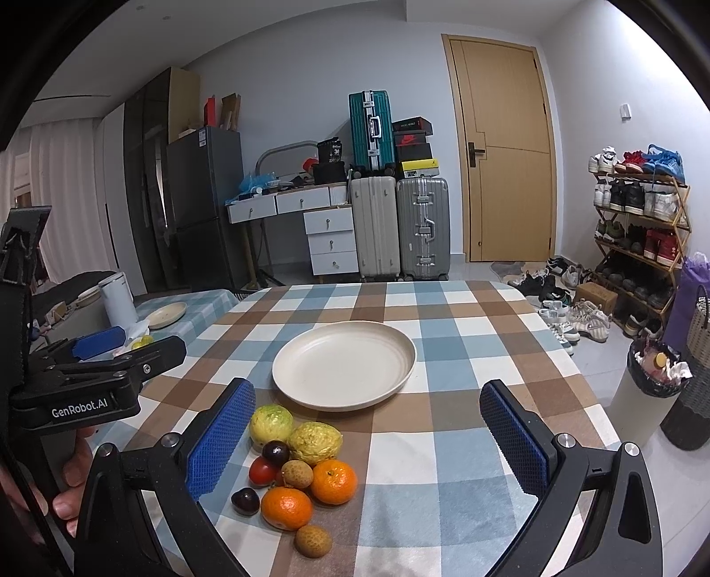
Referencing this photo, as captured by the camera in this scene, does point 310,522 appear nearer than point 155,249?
Yes

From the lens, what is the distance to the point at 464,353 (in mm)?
405

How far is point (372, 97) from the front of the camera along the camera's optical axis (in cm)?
151.6

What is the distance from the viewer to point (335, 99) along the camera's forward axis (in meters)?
2.108

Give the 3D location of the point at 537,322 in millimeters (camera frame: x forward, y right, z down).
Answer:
(462, 338, 31)

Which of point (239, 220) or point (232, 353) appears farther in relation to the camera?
point (239, 220)

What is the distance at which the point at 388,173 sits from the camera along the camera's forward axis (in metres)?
1.785

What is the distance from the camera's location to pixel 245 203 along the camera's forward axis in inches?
80.01

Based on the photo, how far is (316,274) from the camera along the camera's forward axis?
2.185 m

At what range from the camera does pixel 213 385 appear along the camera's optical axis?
0.377 metres

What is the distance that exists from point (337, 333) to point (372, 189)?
155.1cm

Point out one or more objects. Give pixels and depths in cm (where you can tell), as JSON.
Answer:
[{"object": "red tomato", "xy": [261, 470], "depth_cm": 21.3}, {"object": "bin", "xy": [652, 382]}, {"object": "shoe rack", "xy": [638, 231]}, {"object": "empty cream plate", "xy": [344, 369], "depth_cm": 39.8}]

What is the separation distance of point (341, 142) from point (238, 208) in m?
1.029

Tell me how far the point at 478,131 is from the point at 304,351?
9.209 ft

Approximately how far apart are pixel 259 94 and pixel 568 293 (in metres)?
3.404

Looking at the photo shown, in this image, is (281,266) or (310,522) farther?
(281,266)

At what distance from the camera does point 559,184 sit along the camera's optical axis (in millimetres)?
2234

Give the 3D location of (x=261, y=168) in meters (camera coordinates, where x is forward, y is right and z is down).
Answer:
(2.432, -1.107, -1.441)
